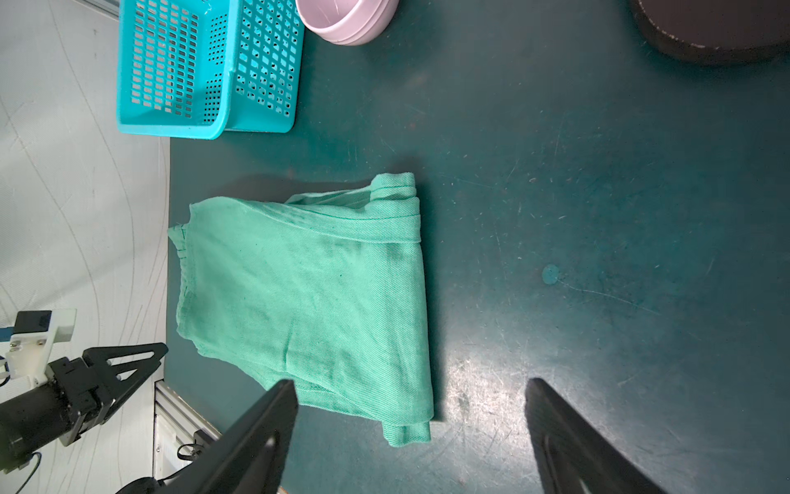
The cloth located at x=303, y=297 - right of the hand or not? no
distance from camera to the cloth in mm? Number only. 350
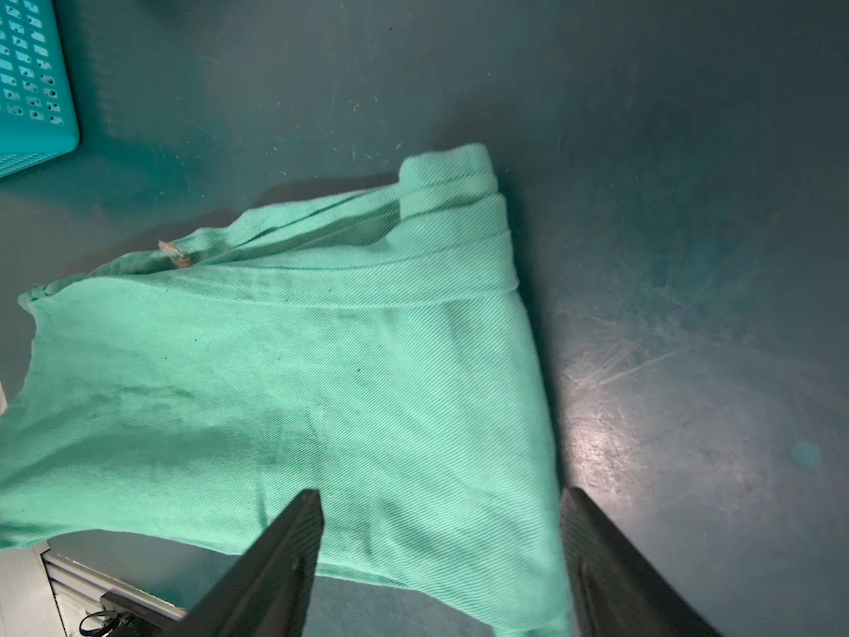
The cloth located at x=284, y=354 - right of the hand or not? no
distance from camera to the cloth in mm? Number only. 235
